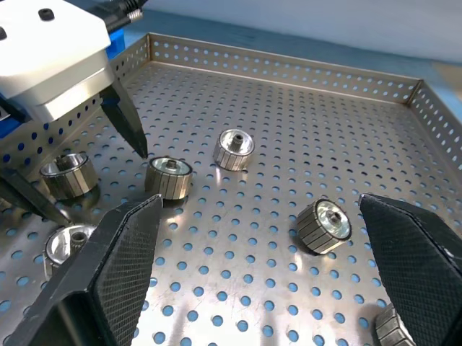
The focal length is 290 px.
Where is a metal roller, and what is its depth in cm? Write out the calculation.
Pixel: (169, 174)
Opposite edges: (146, 174), (190, 181)
Size in pixels = √((190 − 146)² + (181 − 174)²) = 45 px
Actual size ≈ 3.5 cm
Depth = focal length × actual size / size in pixels = 290 × 3.5 / 45 = 22.6 cm
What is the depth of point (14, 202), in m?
0.176
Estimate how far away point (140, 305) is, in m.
0.078
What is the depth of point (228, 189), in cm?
25.2
